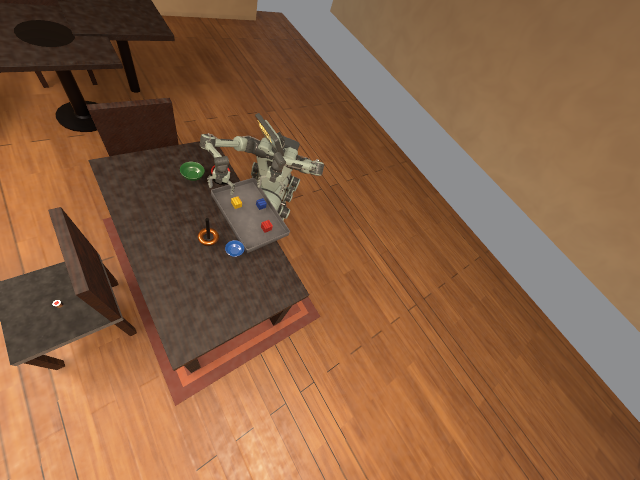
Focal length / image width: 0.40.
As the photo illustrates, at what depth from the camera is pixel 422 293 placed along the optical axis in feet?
9.512

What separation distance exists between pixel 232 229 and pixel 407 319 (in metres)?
1.900

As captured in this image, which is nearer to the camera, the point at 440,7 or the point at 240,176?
the point at 240,176

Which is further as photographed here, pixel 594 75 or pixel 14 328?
pixel 594 75

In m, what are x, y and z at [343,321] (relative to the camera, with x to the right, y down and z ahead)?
(0.213, 0.737, 2.480)

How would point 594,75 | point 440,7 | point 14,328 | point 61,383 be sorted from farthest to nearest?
point 440,7 → point 594,75 → point 61,383 → point 14,328

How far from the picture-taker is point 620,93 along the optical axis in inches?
120.96

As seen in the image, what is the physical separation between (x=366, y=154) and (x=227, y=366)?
3.054 m

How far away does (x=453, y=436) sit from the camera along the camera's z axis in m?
2.271

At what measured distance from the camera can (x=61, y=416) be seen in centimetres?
164.6

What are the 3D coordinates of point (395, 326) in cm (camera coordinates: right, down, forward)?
(72.0, 82.4, 261.2)

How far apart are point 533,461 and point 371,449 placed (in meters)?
1.536

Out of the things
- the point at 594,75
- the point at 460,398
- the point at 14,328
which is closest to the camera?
the point at 14,328

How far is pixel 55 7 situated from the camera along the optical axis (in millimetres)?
2288

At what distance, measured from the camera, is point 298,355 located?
7.285 ft

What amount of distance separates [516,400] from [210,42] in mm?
5765

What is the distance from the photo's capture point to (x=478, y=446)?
2.292 metres

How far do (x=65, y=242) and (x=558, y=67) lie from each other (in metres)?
5.117

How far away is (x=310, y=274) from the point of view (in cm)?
261.4

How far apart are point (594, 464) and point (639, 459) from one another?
640 mm

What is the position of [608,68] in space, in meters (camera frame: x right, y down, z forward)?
(3.240, -1.926, 3.078)

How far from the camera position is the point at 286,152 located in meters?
1.977
